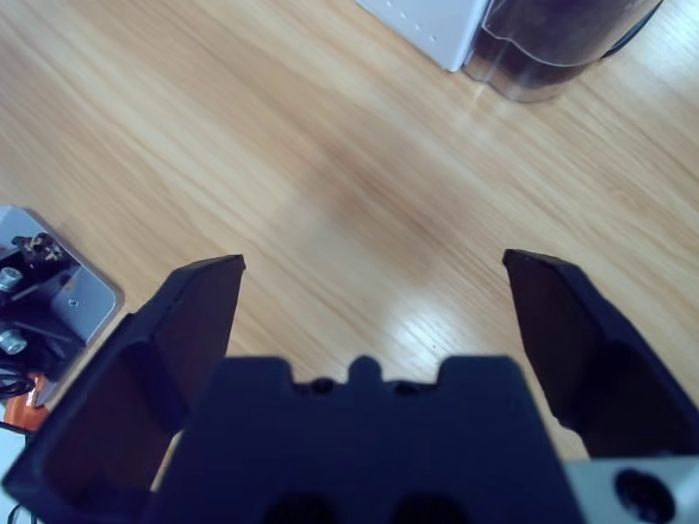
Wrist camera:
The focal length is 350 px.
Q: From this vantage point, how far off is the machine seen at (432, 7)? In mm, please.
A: 204
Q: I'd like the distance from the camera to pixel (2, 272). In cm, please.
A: 23
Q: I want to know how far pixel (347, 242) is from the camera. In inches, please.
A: 10
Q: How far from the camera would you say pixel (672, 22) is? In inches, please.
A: 9
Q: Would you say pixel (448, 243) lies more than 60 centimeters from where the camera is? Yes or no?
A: No.
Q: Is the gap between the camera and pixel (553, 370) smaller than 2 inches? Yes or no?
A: No.
